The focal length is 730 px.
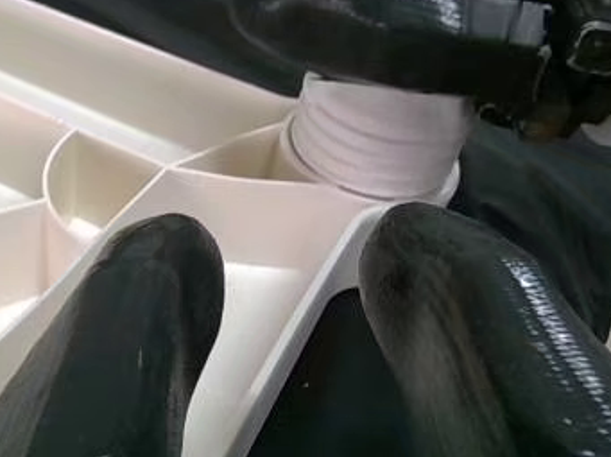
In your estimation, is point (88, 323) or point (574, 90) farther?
point (574, 90)

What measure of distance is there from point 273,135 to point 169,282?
0.12 m

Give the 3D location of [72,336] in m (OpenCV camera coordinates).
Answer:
(-0.022, 0.010, 0.068)

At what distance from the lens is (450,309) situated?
7.5 cm

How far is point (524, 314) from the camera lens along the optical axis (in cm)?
6.9

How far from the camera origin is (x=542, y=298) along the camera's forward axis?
72 millimetres

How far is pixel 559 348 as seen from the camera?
66 mm

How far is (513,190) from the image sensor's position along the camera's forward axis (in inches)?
10.30

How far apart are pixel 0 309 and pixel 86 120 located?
0.09 m

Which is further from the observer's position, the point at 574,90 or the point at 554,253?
the point at 554,253

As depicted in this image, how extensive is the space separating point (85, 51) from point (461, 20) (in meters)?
0.13

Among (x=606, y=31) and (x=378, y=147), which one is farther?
(x=378, y=147)

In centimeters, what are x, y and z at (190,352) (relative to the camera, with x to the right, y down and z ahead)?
(-1.3, 1.4, 8.5)

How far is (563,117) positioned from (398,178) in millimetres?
41

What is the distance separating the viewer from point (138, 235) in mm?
89

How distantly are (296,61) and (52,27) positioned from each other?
103 mm

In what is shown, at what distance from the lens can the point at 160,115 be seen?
8.92 inches

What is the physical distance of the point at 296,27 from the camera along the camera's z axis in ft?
0.51

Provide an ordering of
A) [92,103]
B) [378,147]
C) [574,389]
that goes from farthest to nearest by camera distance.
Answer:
[92,103] → [378,147] → [574,389]

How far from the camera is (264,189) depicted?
186 millimetres

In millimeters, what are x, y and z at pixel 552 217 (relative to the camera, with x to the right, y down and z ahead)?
(85, -4, 261)

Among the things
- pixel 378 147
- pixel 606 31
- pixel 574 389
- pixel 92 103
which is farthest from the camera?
pixel 92 103

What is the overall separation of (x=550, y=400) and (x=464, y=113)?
0.13m
